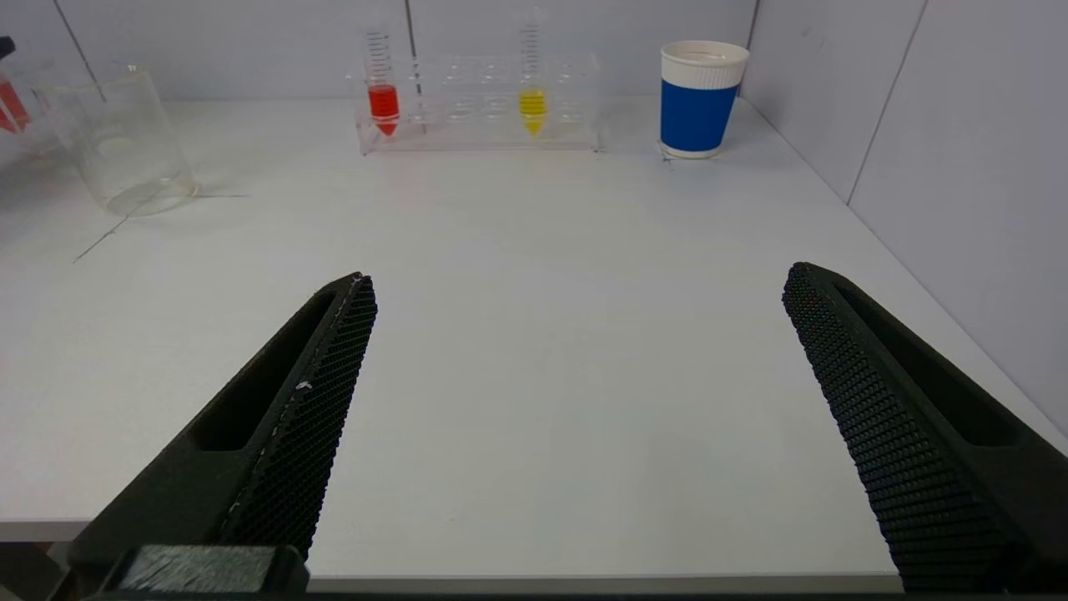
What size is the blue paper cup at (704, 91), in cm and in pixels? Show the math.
Actual span ≈ 11.1 cm
Edges: (703, 158), (705, 41)
Apparent span = √((705 − 703)² + (158 − 41)²) = 117 px
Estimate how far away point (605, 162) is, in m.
0.51
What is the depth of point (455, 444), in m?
0.26
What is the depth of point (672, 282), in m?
0.36
